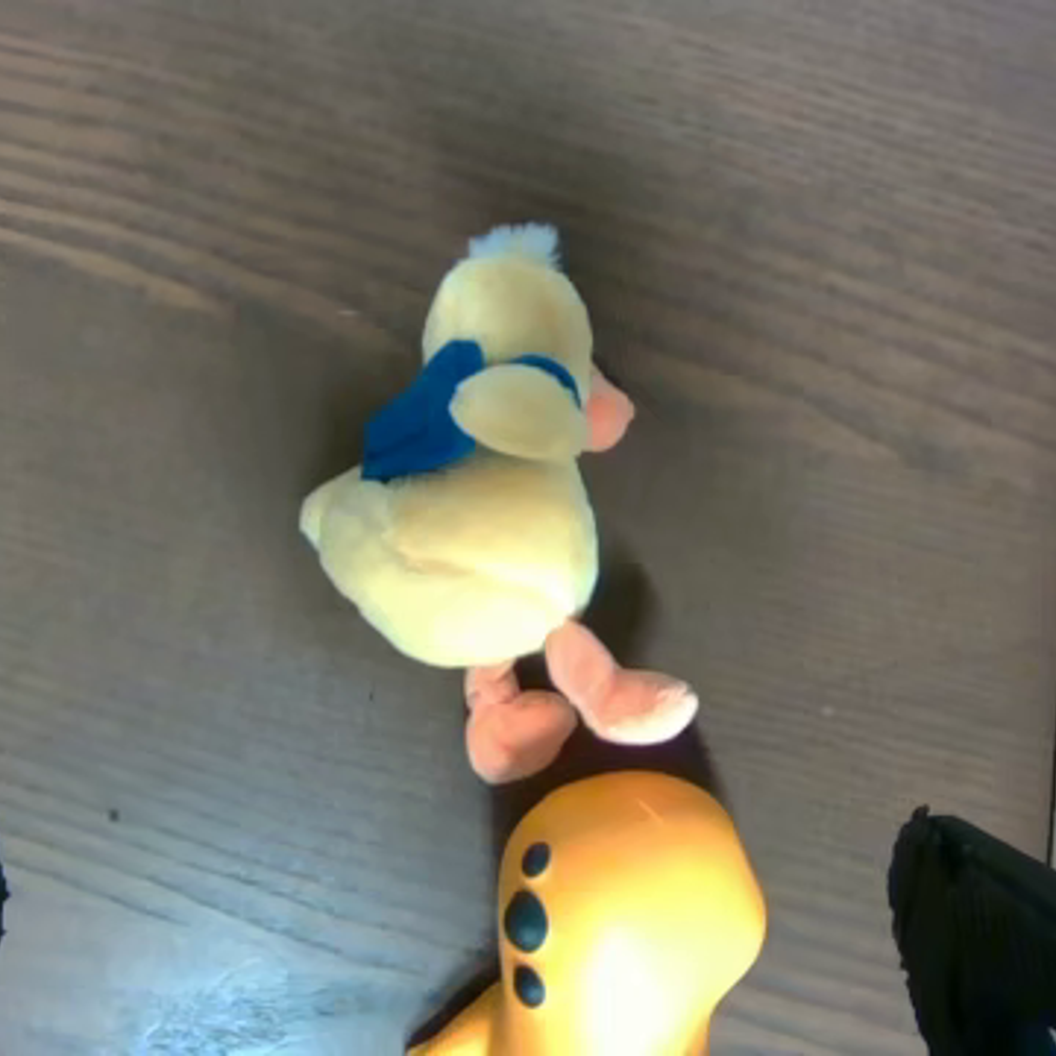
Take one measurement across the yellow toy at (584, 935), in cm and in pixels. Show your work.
Physical span ≈ 5.6 cm
Edge pixels: (500, 895), (717, 999)
Apparent span = √((717 − 500)² + (999 − 895)²) = 241 px
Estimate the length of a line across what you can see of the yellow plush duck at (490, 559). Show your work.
Physical span ≈ 12.9 cm
Edge pixels: (428, 316), (542, 762)
Apparent span = √((542 − 428)² + (762 − 316)²) = 460 px
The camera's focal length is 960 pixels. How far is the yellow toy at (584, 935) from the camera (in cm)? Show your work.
Distance from the camera = focal length × physical span ÷ apparent span = 960 × 5.6 ÷ 241 = 22.3 cm
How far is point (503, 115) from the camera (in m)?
0.318
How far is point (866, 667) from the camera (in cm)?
29.3
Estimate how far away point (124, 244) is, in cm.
30.4
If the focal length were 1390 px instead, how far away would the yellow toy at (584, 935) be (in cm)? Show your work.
Distance from the camera = focal length × physical span ÷ apparent span = 1390 × 5.6 ÷ 241 = 32.3 cm
